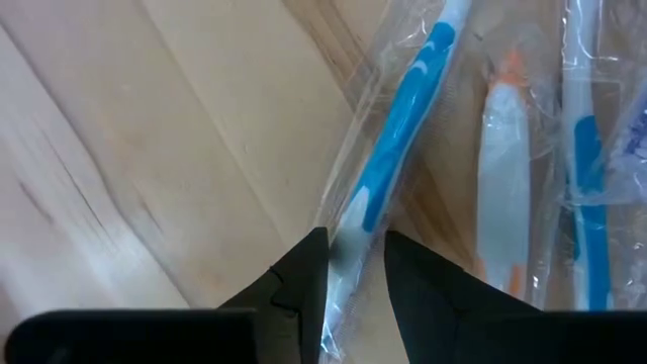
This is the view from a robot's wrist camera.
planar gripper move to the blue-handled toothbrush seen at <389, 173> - 0.008m right, 0.027m up
